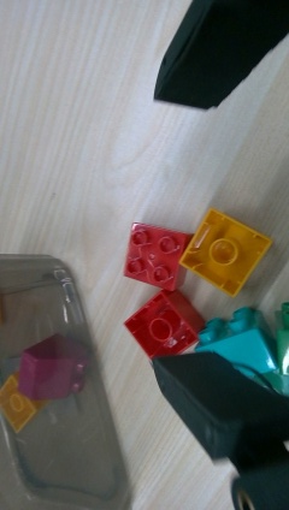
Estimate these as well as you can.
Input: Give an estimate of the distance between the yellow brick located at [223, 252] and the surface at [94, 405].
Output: about 14.6 cm
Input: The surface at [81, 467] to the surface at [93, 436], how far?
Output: about 3.3 cm
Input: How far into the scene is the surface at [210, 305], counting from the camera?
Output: about 15.1 cm
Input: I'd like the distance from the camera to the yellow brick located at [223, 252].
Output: about 12.8 cm
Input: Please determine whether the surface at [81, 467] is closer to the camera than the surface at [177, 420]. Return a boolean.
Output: false
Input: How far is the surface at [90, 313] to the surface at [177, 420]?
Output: about 9.0 cm
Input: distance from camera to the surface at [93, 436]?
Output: about 19.1 cm
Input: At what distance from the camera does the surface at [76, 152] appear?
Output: about 18.4 cm
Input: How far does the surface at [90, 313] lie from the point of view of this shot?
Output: about 18.9 cm
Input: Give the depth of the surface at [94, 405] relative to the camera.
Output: about 18.8 cm
